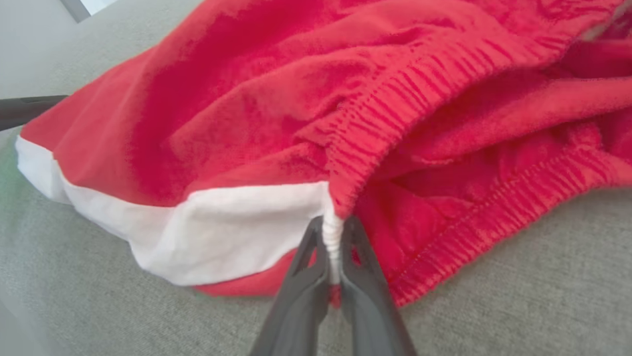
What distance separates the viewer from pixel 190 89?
150 mm

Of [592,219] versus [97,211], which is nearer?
[592,219]

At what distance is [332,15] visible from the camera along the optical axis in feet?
0.483

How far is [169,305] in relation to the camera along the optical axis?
0.136 m

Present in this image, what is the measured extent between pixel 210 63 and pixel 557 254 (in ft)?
0.487

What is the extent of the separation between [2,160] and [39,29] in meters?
0.948

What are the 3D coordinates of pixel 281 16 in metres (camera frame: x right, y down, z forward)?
(-0.014, -0.068, 0.149)

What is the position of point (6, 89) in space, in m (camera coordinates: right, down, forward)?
(-0.315, -0.090, 0.360)

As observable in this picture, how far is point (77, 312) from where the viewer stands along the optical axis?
0.502 feet

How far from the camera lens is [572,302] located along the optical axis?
79 mm

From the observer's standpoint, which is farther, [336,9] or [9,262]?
[9,262]

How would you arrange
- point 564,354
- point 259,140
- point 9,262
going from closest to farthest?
point 564,354, point 259,140, point 9,262

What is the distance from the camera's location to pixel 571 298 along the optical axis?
80 millimetres

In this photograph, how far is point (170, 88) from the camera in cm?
14.8

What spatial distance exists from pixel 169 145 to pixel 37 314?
114 mm

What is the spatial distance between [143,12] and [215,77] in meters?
0.292

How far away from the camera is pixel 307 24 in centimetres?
15.0

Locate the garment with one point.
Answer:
(386, 85)
